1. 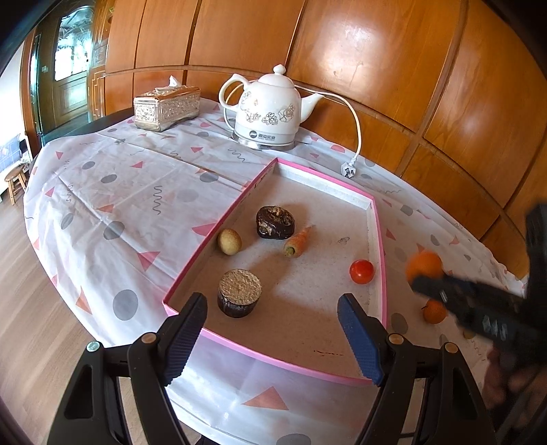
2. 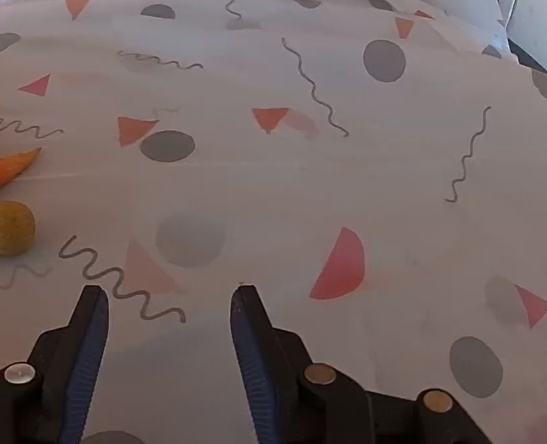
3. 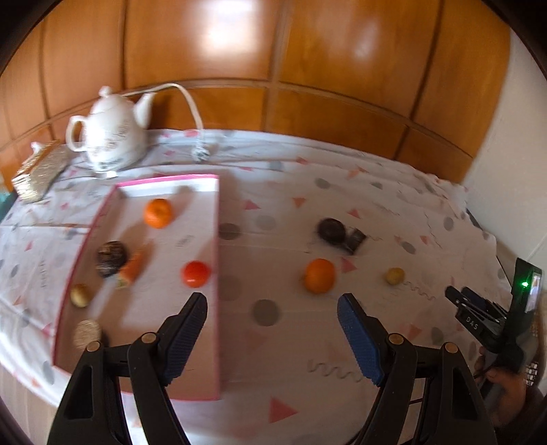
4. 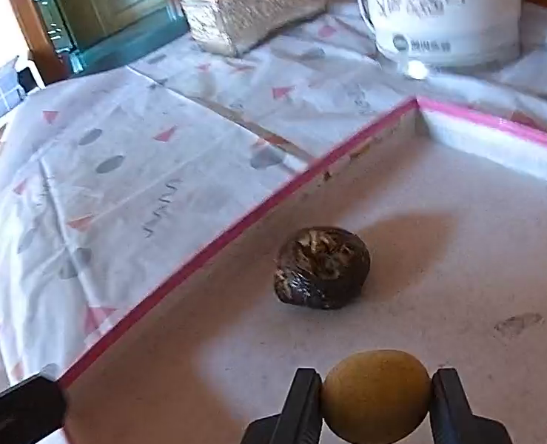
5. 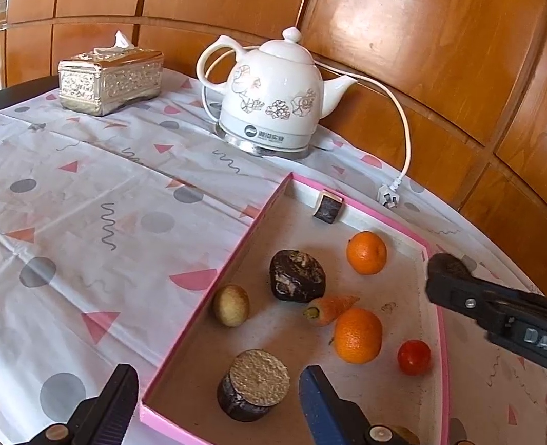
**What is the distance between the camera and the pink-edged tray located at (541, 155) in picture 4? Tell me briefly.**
Around 0.238 m.

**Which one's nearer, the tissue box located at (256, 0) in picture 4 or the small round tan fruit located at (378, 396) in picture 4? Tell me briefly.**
The nearer one is the small round tan fruit.

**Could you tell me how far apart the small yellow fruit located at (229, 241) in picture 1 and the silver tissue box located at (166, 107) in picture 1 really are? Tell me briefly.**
The distance is about 0.438 m.

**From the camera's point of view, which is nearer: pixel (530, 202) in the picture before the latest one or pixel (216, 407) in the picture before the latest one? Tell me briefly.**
The closer one is pixel (216, 407) in the picture before the latest one.

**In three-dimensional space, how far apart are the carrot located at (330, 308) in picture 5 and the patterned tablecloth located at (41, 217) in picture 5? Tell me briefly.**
Estimated: 0.259 m.

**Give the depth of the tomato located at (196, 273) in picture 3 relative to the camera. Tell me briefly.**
Estimated at 0.199 m.

